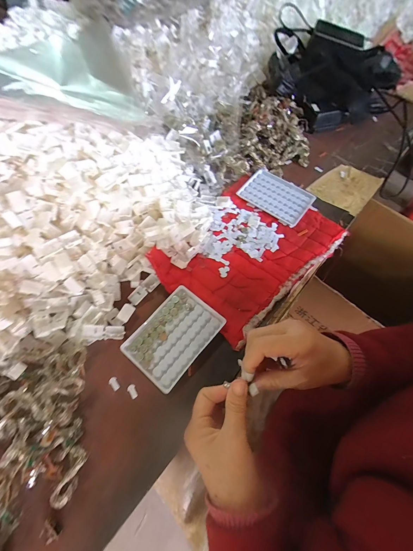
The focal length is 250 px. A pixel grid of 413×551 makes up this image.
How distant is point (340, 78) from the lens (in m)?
0.569

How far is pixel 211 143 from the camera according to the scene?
1.718 feet

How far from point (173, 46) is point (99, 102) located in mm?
239

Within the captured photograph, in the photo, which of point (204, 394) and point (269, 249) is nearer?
point (204, 394)

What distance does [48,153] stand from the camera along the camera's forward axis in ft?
1.213

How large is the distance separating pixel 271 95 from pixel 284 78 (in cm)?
4.0

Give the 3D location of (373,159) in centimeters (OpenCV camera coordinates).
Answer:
(37.1, -25.7, 56.8)

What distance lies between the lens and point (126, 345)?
36.5 centimetres

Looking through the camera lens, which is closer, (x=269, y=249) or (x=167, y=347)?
(x=167, y=347)

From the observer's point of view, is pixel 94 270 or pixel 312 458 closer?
pixel 312 458

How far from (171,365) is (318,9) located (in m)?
1.109

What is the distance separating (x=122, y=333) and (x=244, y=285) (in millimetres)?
202

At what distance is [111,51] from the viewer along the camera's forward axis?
22.39 inches

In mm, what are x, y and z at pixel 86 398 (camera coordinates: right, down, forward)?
(-159, 163, 338)

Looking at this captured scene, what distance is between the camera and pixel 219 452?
0.781 feet

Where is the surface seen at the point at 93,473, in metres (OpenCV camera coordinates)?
(-0.132, 0.231, 0.297)

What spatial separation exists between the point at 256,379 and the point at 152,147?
1.367 ft

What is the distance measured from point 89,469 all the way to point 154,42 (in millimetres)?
813

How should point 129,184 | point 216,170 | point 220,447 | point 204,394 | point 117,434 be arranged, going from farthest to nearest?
1. point 216,170
2. point 129,184
3. point 117,434
4. point 204,394
5. point 220,447

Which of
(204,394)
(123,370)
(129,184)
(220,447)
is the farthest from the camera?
(129,184)

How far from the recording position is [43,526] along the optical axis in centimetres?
27.1

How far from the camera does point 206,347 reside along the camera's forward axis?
14.43 inches

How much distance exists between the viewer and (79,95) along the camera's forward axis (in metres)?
0.551
